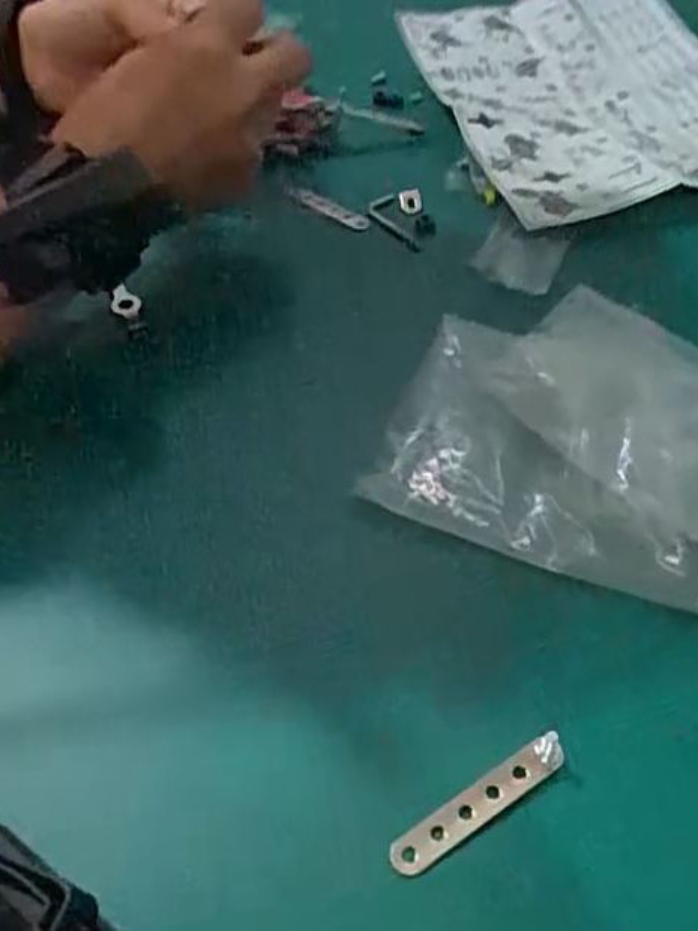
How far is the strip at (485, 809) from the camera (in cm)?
24.4
